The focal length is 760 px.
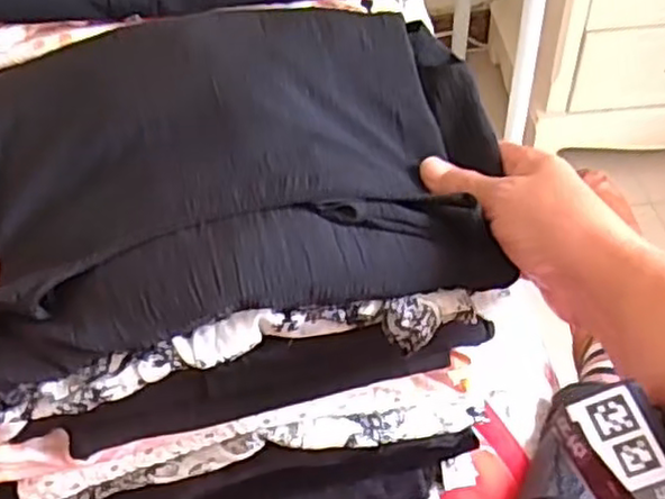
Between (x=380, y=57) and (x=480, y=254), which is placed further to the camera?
(x=380, y=57)

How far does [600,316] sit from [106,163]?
24.6cm

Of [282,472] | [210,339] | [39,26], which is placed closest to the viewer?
[210,339]

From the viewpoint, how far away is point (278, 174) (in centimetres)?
37.1

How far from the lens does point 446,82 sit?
1.451ft

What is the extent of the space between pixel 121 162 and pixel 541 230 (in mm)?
207

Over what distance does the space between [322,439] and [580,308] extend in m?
0.187

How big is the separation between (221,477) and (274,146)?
0.208m

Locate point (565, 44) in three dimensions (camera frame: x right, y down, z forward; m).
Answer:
(0.381, -0.335, 1.234)

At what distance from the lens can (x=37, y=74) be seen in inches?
16.44

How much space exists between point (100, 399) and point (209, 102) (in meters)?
0.156

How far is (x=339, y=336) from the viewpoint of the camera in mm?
388

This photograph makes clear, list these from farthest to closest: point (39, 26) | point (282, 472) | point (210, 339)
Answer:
point (39, 26) > point (282, 472) > point (210, 339)

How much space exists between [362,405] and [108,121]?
0.217 metres

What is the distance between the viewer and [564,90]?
51.02 inches

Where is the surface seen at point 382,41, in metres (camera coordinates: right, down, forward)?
(0.030, -0.124, 0.450)

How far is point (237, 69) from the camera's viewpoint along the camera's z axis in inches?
15.41

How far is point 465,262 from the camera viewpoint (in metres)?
0.381

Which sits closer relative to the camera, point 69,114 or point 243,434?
point 69,114

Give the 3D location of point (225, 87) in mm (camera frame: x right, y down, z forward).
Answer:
(-54, -82, 387)

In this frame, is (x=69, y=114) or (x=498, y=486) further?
(x=498, y=486)

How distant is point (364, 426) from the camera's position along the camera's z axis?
1.529 ft

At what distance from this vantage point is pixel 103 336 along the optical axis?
1.140 ft
